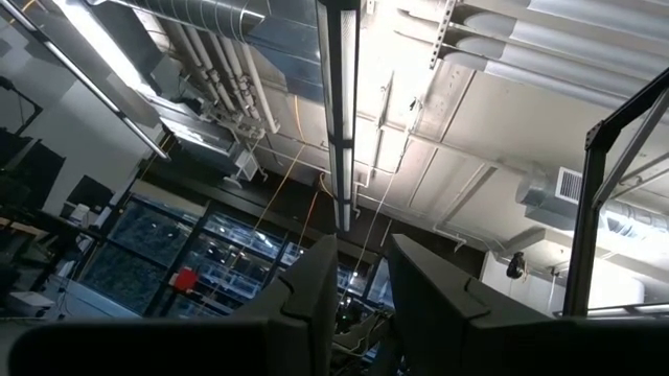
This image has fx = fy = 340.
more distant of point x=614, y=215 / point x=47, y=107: Point x=47, y=107
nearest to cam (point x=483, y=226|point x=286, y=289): Point x=286, y=289
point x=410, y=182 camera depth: 10.8 feet
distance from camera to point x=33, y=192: 10.1 feet
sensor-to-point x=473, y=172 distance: 9.2 feet
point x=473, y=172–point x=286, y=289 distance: 9.7 feet
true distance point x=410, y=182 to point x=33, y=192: 11.5 feet
